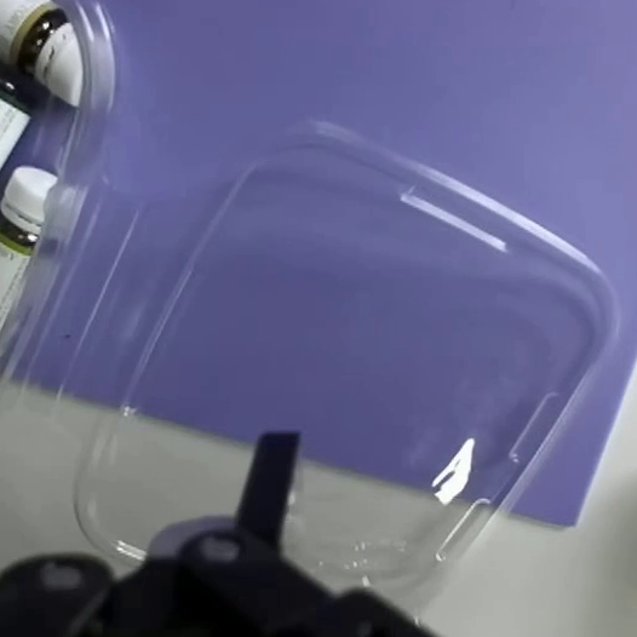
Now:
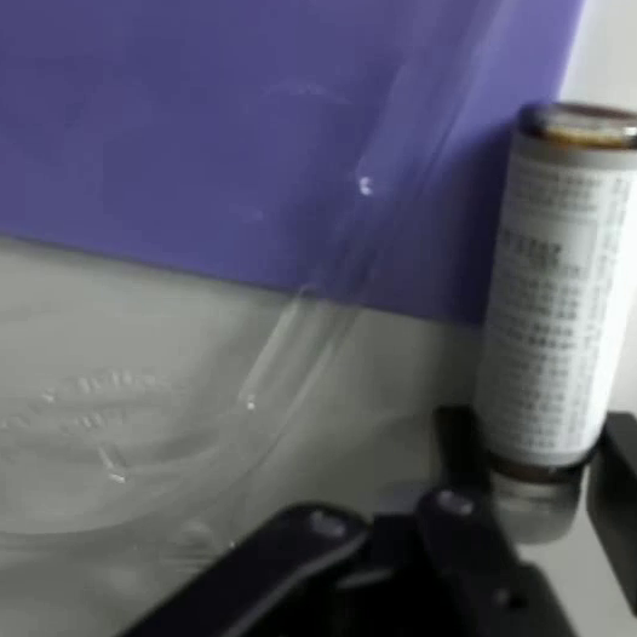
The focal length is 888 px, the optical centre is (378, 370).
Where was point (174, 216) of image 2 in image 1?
[414, 463]
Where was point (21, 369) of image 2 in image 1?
[320, 528]
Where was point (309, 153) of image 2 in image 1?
[486, 441]
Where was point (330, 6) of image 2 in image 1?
[504, 379]
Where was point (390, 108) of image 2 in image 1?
[529, 425]
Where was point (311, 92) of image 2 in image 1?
[491, 414]
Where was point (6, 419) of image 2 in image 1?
[306, 552]
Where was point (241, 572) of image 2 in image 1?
on the gripper
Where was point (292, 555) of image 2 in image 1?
on the gripper
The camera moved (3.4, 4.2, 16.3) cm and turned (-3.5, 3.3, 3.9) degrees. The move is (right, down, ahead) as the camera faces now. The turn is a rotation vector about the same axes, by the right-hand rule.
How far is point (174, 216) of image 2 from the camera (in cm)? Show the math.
Same point in image 1: (414, 463)
Lens distortion: small
Corrected for the turn = (414, 463) rotated by (3.5, -3.3, -3.9) degrees = (367, 408)
Shift in x = 367 − 174 = 193 px
Pixels from centre = 367 − 378 = -11 px
Depth = (focal length × move right − pixels from centre × move ahead) ÷ shift = (888 × 3.4 − (-11) × 16.3) ÷ 193 = (3019.2 − (-179.3)) ÷ 193 = 3198.5 ÷ 193 = 16.6 cm
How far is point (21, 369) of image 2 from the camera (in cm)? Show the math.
Same point in image 1: (320, 528)
Lens distortion: small
Corrected for the turn = (320, 528) rotated by (3.5, -3.3, -3.9) degrees = (278, 479)
Shift in x = 278 − 21 = 257 px
Pixels from centre = 278 − 378 = -100 px
Depth = (focal length × move right − pixels from centre × move ahead) ÷ shift = (888 × 3.4 − (-100) × 16.3) ÷ 257 = (3019.2 − (-1630)) ÷ 257 = 4649.2 ÷ 257 = 18.1 cm
